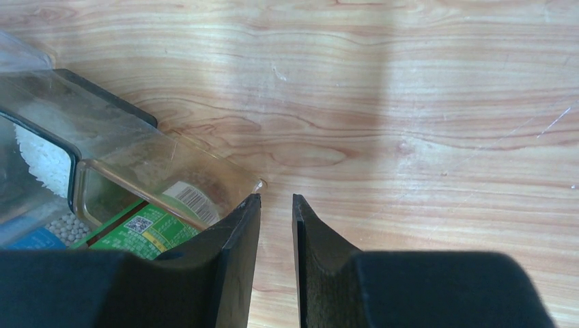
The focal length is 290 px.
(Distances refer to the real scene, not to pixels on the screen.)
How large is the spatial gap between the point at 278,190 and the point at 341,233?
0.157 feet

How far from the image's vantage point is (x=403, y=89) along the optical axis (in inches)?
5.68

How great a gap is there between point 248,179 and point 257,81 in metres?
0.059

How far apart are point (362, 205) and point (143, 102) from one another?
0.150 meters

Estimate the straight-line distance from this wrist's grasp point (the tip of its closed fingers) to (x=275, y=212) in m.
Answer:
0.045

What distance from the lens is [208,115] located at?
177mm

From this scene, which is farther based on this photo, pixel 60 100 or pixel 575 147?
pixel 60 100

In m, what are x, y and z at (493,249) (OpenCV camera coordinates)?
(0.116, 0.049, 0.164)

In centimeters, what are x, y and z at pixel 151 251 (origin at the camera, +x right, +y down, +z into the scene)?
(-6.2, 4.0, 13.3)

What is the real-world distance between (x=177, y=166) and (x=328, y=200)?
9.0cm

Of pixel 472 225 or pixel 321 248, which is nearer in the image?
pixel 321 248

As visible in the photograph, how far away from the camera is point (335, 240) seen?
0.288 ft

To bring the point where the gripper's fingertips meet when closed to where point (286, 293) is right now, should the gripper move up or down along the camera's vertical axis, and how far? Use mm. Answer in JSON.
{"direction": "down", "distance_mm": 78}

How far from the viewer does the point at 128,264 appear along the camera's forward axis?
35 mm

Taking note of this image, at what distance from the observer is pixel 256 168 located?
0.599 ft

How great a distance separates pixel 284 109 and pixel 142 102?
0.093 meters

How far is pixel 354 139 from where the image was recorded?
0.526ft

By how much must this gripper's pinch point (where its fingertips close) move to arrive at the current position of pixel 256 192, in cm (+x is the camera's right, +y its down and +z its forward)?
(-1.4, 0.0, 4.0)

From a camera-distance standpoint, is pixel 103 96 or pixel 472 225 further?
pixel 103 96

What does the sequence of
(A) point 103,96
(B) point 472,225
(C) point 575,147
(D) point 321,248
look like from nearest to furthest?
(D) point 321,248, (C) point 575,147, (B) point 472,225, (A) point 103,96

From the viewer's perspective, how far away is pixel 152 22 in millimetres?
163

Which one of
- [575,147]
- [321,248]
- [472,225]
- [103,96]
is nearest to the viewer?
[321,248]

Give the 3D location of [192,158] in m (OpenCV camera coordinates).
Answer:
(-0.057, -0.002, 0.178)

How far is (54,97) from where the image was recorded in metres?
0.164

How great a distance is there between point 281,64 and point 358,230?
0.108 m

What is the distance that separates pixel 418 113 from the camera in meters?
0.147

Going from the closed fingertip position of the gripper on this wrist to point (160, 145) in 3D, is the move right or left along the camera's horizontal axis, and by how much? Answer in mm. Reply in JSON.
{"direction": "left", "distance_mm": 69}
